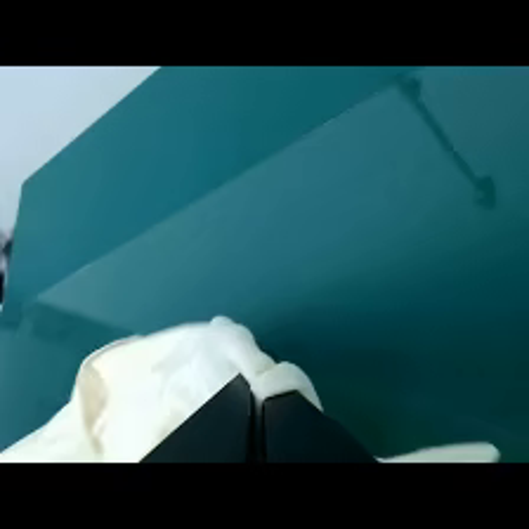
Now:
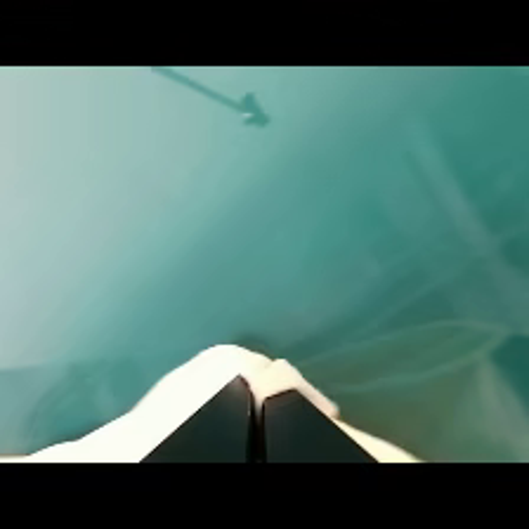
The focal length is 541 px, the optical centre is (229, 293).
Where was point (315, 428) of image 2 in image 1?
on the gripper
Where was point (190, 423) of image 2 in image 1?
on the gripper
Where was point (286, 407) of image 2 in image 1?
on the gripper
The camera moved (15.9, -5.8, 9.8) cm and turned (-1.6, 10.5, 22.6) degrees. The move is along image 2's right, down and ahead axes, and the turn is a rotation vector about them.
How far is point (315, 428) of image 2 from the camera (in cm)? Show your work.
Match in image 1: it moves with the camera, so can't triangulate
Depth by eye ~ 11.8 cm
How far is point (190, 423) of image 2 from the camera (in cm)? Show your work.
Match in image 1: it moves with the camera, so can't triangulate
Depth by eye ~ 12.2 cm
